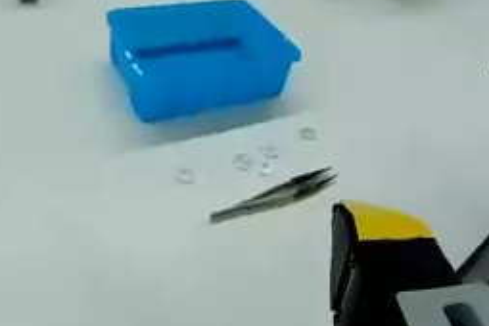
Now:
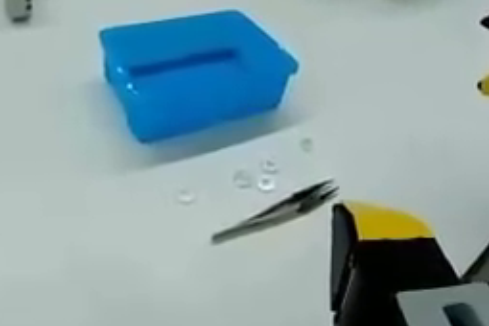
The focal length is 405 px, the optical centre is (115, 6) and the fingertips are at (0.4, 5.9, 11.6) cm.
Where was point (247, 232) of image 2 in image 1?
[245, 213]
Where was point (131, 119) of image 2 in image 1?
[134, 100]
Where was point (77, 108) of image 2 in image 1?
[82, 89]
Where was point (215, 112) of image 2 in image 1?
[218, 96]
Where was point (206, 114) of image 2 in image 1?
[208, 98]
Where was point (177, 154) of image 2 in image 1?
[179, 135]
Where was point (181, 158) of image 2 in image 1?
[182, 139]
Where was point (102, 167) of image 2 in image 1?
[104, 148]
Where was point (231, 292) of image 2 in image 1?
[228, 273]
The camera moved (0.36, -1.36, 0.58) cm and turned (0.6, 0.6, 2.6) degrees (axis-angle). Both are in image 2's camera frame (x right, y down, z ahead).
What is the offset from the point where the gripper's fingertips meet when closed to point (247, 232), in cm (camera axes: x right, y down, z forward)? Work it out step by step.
Match in image 1: (245, 213)
Lens distortion: too large to triangulate
Estimated depth: about 25.5 cm
Right of the camera: about 9.7 cm
Down from the camera: about 16.6 cm
From the fingertips = (right, down, depth) - fingertips = (9.7, 16.6, 25.5) - (0.4, 5.9, 11.6) = (9.3, 10.7, 13.9) cm
If I closed now, would that point be between the fingertips? no
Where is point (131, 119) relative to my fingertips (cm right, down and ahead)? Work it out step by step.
Match in image 1: (134, 100)
Lens distortion: too large to triangulate
Estimated depth: about 33.3 cm
Right of the camera: about 1.3 cm
Down from the camera: about 9.5 cm
From the fingertips = (right, down, depth) - fingertips = (1.3, 9.5, 33.3) - (0.4, 5.9, 11.6) = (0.9, 3.6, 21.7) cm
If I closed now, would that point be between the fingertips? no
